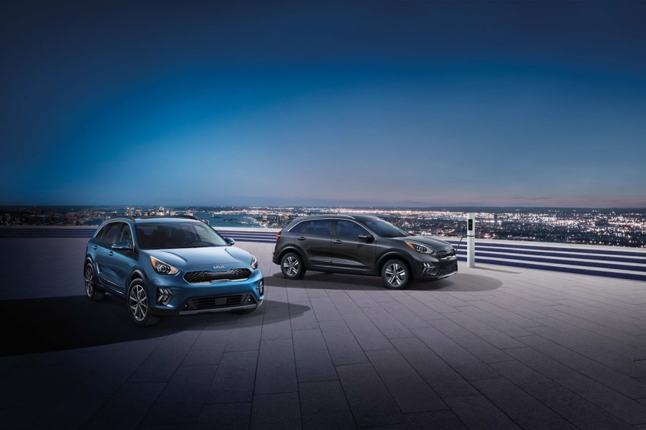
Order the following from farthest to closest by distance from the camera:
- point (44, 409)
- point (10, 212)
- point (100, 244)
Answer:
point (10, 212), point (100, 244), point (44, 409)

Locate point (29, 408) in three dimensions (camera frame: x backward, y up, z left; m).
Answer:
(-3.51, -1.69, 2.56)

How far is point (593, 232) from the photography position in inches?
583

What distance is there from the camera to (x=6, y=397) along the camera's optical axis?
3727 millimetres

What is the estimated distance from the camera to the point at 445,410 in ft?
11.3

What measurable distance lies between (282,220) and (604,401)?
59.5 ft

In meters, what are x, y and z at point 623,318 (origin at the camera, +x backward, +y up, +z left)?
(-6.50, -1.68, -4.85)

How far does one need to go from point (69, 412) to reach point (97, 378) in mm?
765

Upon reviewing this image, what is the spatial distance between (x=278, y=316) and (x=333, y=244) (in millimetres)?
3271

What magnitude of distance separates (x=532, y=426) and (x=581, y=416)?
516 mm

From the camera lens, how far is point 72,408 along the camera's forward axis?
3.52m

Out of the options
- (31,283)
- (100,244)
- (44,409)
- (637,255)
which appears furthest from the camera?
(637,255)

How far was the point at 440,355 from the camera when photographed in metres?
4.80

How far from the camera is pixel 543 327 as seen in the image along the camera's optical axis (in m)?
6.00

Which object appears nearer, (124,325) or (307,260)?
(124,325)

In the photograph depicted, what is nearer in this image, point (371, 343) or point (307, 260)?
point (371, 343)

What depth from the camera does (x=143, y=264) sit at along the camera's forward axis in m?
6.13

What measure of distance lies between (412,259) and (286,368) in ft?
16.4

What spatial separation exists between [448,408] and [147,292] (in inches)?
174

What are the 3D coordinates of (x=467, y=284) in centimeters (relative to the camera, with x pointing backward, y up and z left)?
(-955, -165, -342)

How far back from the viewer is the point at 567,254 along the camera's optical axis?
42.4 ft

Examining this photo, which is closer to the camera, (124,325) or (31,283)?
(124,325)

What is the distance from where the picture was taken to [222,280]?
6.12 m
